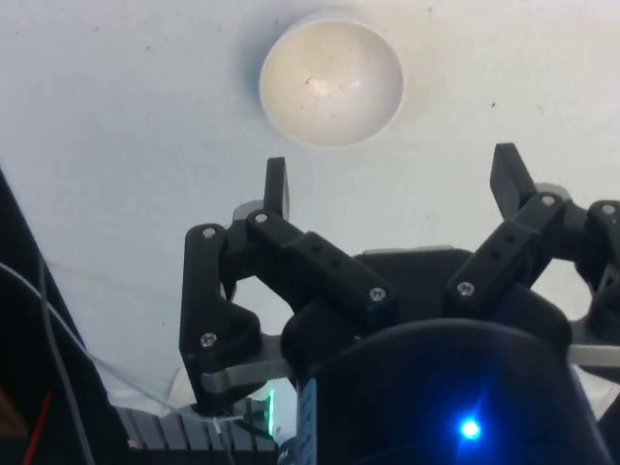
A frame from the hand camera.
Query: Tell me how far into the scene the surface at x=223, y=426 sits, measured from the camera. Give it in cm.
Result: 102.9 centimeters.
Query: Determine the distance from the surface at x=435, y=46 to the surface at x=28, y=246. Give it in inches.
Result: 20.3 inches.
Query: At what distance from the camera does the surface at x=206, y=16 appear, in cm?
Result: 49.6 centimeters.
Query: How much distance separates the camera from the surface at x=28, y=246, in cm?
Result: 70.7 centimeters.
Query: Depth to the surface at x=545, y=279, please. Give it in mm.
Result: 725 millimeters.
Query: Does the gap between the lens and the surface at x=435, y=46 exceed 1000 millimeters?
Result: No.
